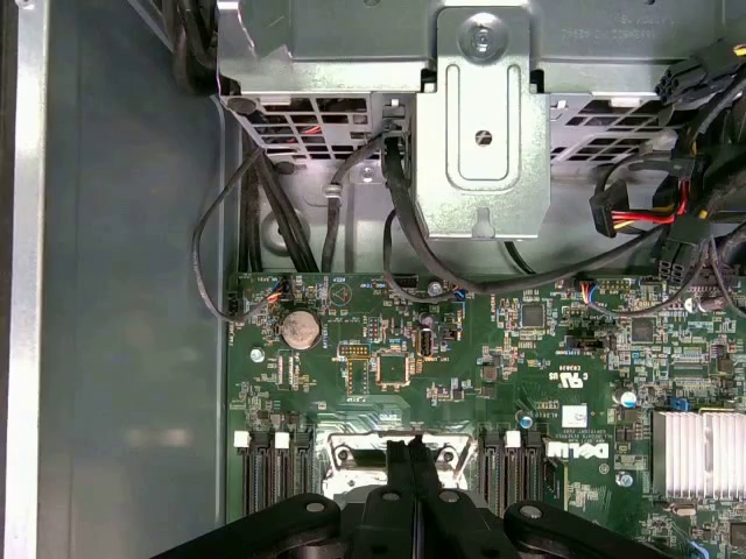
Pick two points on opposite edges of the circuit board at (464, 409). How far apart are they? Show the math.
True size ≈ 22.7 cm
Edge pixels: (227, 397), (653, 419)
Size in the image = sqrt((653 - 227)^2 + (419 - 397)^2) = 427 px
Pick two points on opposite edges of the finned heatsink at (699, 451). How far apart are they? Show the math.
True size ≈ 4.3 cm
Edge pixels: (699, 414), (699, 497)
Size in the image = 497 - 414 = 83 px
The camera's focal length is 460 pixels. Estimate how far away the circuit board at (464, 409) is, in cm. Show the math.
Distance = focal length * true size / size in the image = 460 * 22.7 / 427 = 24.5 cm
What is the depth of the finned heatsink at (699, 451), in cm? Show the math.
Distance = focal length * true size / size in the image = 460 * 4.3 / 83 = 23.8 cm
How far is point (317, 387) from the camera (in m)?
0.246
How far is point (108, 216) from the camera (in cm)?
13.8
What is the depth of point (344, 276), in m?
0.247
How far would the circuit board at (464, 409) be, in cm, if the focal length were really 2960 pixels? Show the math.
Distance = focal length * true size / size in the image = 2960 * 22.7 / 427 = 157.4 cm
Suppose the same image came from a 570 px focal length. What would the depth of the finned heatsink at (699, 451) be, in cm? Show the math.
Distance = focal length * true size / size in the image = 570 * 4.3 / 83 = 29.5 cm
